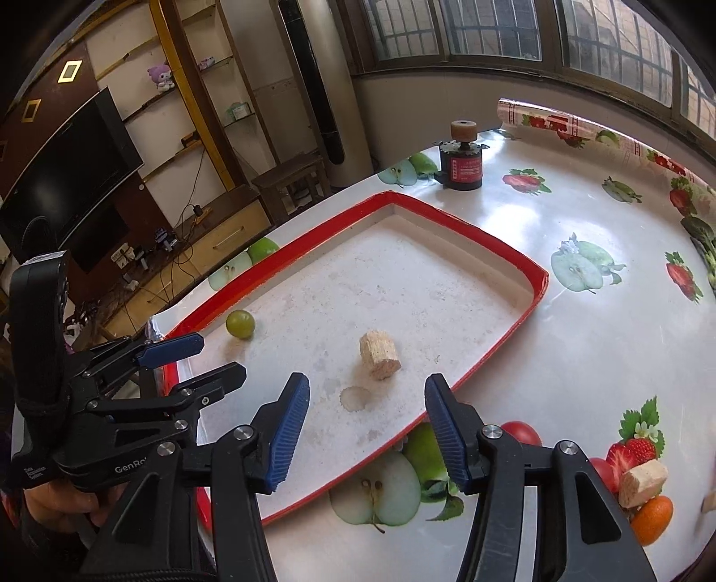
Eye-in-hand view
Between point column 473, row 218 and point column 150, row 353, the more distant from the lens is point column 473, row 218.
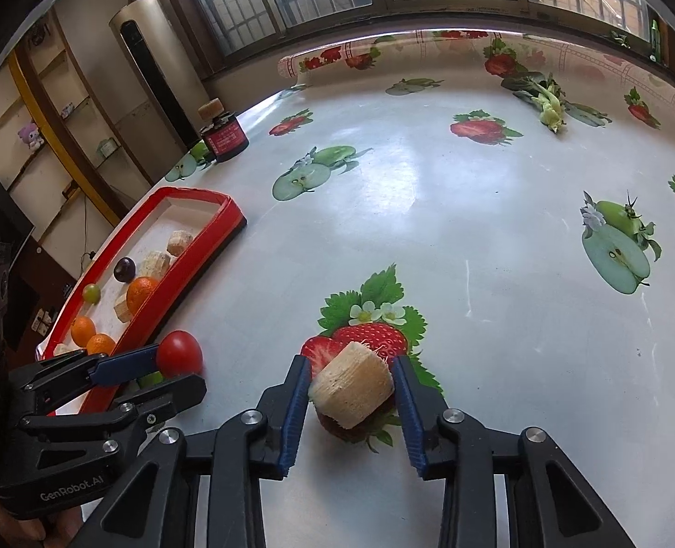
Between the pale cut block near column 352, row 397 and the worktop near column 435, row 203, the more distant from the lens is the worktop.
